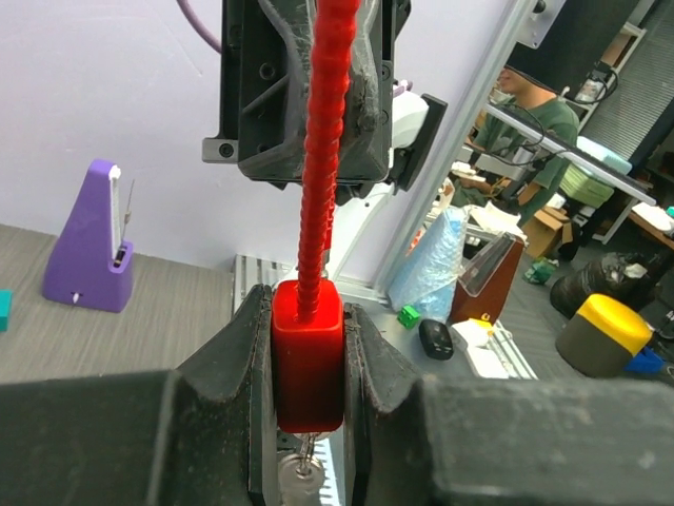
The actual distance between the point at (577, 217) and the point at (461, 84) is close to 434.2 centimeters.
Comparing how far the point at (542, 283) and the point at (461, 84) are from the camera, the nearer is the point at (461, 84).
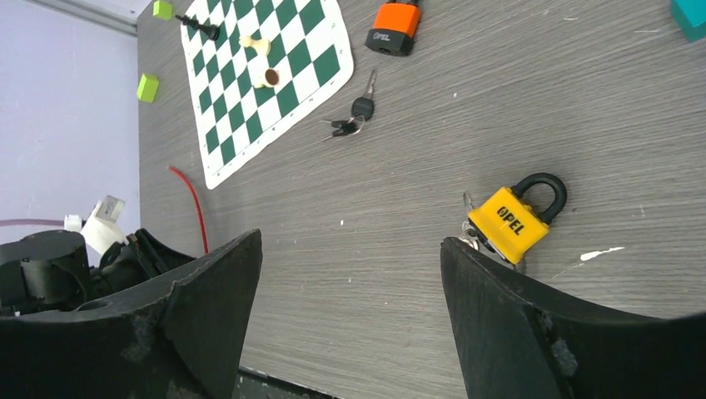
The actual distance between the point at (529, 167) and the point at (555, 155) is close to 2.0 centimeters.
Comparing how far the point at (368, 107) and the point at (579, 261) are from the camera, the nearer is the point at (579, 261).
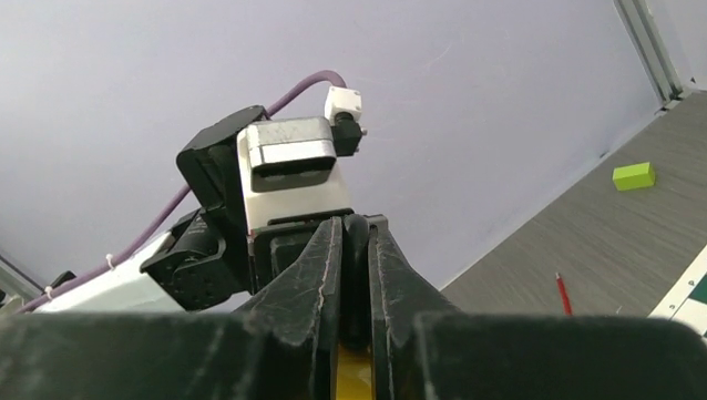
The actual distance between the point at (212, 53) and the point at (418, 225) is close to 43.5 centimeters.
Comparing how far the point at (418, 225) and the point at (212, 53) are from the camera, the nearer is the point at (212, 53).
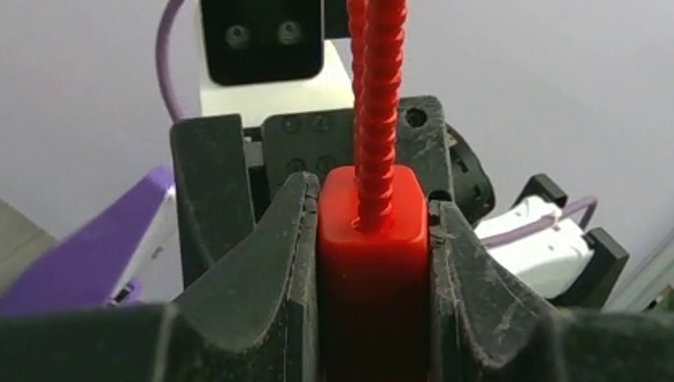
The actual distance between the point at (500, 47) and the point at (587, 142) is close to 15.2 centimeters.
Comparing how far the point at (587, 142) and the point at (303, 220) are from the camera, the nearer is the point at (303, 220).
